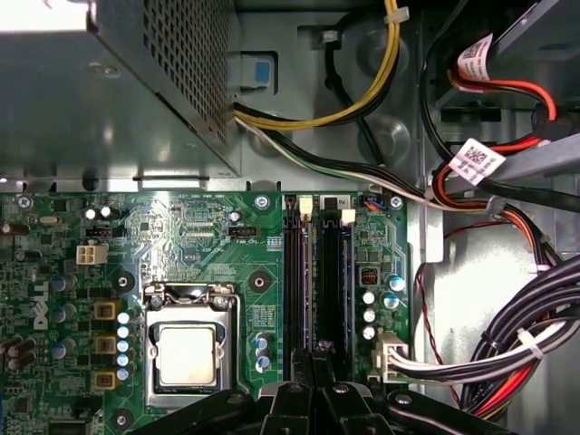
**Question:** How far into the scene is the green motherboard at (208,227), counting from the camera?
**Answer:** ~19.8 cm

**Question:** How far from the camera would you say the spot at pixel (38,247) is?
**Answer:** ~19.9 cm

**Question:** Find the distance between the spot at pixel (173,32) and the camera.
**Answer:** ~9.5 cm

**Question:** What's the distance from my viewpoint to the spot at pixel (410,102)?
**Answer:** ~20.8 cm

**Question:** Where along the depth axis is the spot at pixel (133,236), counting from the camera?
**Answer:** ~19.8 cm

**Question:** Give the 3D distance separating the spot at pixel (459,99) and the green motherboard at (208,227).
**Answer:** ~14.9 cm

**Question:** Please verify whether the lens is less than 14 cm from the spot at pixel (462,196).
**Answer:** no

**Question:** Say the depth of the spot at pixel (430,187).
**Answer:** ~17.9 cm

